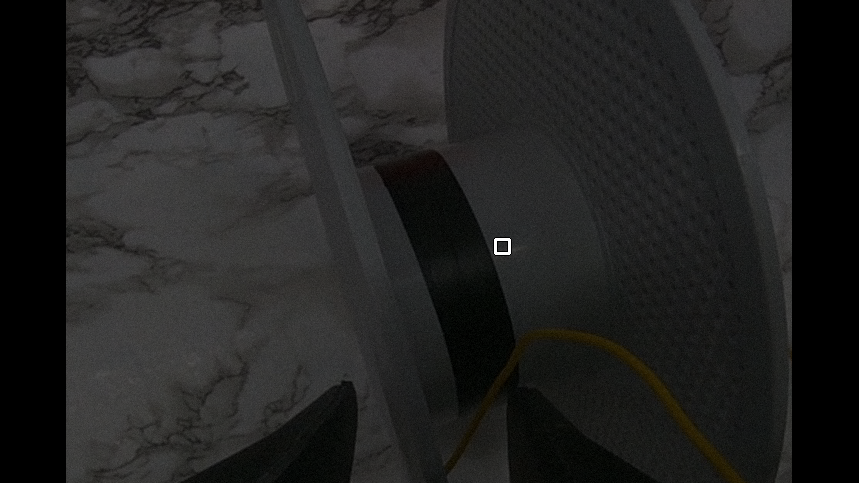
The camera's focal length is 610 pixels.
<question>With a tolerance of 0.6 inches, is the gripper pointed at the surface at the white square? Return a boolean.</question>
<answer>false</answer>
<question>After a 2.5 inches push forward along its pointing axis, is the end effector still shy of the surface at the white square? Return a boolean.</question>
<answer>false</answer>
